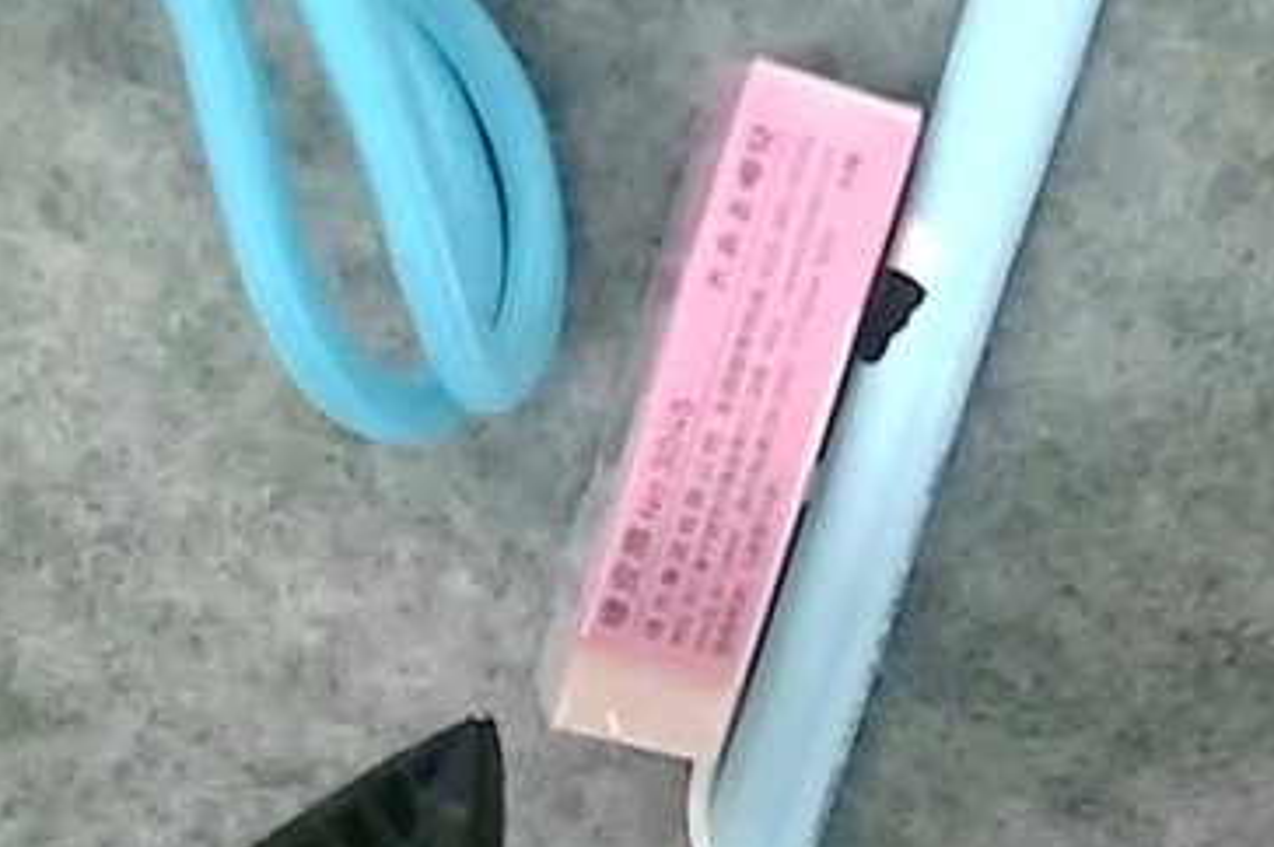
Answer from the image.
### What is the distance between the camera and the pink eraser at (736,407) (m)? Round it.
0.13 m.

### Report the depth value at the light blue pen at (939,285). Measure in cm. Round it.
14 cm.

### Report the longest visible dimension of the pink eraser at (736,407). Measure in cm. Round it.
6 cm.

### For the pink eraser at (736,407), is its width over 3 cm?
No.

